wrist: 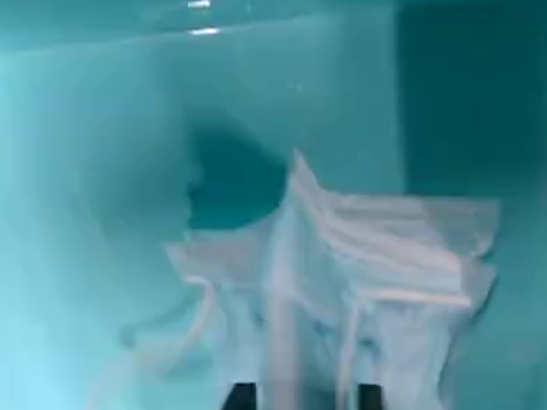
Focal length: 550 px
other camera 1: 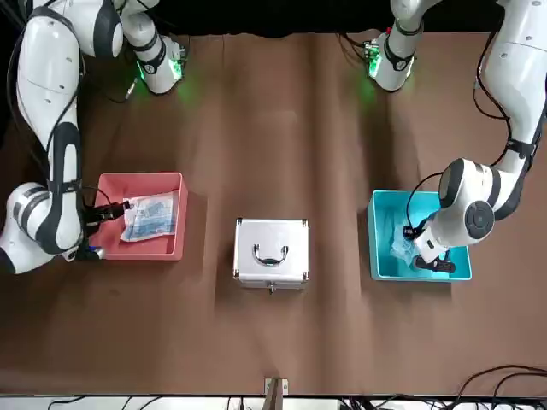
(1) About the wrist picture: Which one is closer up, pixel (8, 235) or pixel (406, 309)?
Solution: Pixel (406, 309) is closer to the camera.
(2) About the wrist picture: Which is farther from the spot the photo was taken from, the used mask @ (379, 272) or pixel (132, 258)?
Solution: Pixel (132, 258) is deeper.
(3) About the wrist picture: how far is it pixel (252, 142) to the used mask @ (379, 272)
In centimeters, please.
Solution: It comes to 5.9 centimetres.
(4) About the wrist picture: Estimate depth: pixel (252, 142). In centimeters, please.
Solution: 18.3 centimetres from the camera.
